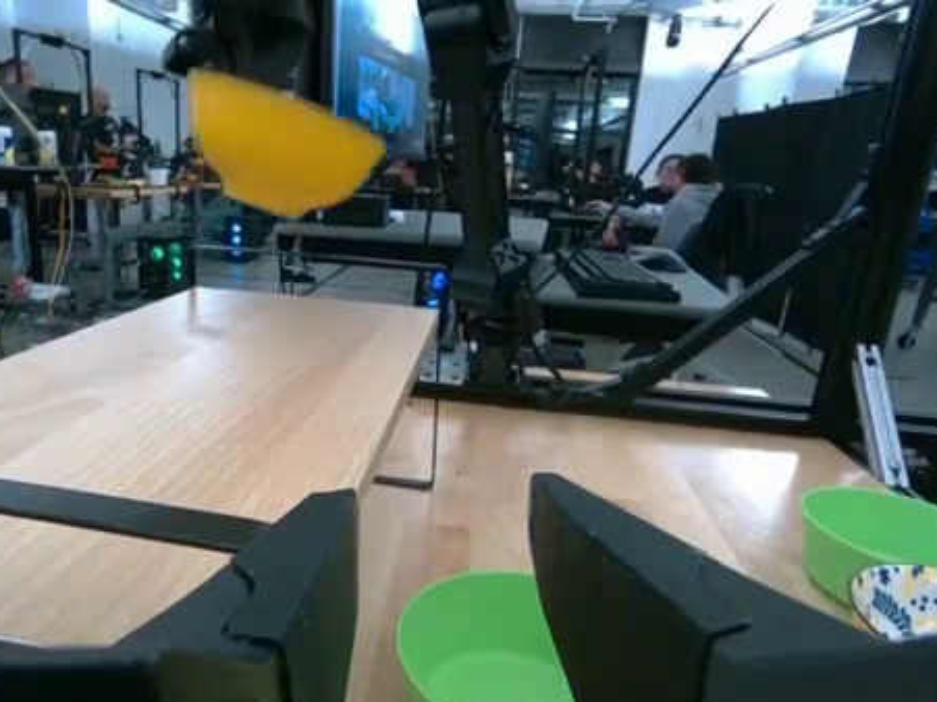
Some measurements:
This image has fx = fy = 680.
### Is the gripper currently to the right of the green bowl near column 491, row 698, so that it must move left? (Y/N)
N

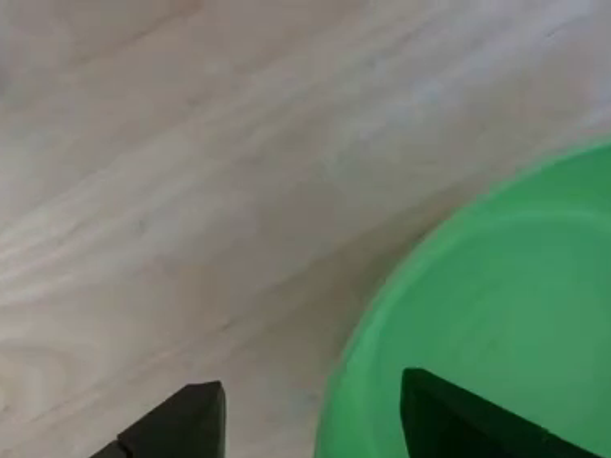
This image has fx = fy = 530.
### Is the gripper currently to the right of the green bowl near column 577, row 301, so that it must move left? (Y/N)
N

